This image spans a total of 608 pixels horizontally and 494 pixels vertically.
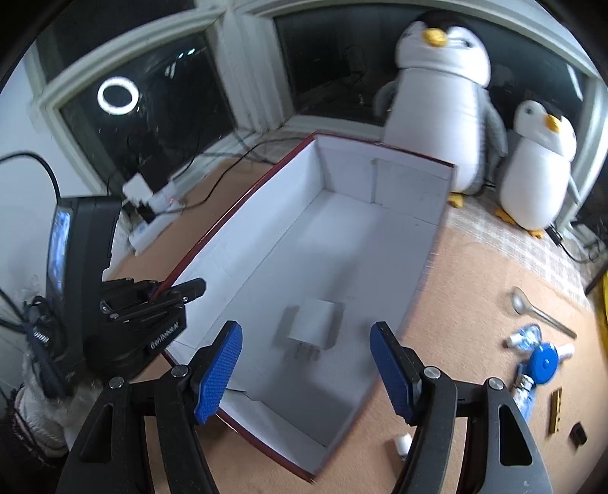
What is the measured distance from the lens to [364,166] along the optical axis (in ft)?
0.93

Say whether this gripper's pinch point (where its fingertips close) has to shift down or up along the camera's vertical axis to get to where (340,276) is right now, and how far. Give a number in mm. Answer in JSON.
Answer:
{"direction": "up", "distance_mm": 22}

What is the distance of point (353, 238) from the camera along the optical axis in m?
0.30

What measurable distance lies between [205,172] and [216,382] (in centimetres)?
50.5

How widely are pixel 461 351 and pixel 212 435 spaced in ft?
0.93

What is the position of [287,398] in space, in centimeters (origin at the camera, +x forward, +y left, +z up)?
(20.7, 1.7, -13.3)

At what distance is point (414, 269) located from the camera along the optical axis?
0.855ft

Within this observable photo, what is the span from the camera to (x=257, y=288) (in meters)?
0.28

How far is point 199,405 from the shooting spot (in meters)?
0.06

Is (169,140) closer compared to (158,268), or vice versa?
(158,268)

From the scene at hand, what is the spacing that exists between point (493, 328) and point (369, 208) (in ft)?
0.77

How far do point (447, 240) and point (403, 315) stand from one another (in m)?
0.13

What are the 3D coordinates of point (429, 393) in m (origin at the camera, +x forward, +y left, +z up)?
(0.063, -0.042, -0.044)

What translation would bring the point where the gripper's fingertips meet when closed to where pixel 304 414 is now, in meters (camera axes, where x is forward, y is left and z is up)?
(0.066, 0.002, -0.109)

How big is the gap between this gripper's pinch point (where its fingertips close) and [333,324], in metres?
0.12

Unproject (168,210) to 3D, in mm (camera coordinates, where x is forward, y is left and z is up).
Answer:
(381, 258, 101)

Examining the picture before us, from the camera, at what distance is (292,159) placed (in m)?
0.26

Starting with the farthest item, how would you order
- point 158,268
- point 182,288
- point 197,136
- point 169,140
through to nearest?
1. point 197,136
2. point 169,140
3. point 158,268
4. point 182,288

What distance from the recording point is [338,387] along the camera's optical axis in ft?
0.68

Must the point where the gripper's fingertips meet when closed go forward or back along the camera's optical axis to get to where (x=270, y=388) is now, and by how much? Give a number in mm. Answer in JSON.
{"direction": "forward", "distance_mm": 85}

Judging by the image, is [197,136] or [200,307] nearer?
[200,307]

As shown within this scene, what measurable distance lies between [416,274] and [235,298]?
221 millimetres

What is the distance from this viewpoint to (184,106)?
390 mm

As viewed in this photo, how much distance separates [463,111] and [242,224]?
0.31 meters

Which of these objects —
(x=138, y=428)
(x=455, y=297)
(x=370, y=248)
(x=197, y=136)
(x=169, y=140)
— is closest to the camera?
(x=138, y=428)

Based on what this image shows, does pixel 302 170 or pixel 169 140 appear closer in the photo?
pixel 302 170

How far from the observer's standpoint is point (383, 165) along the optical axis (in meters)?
0.27
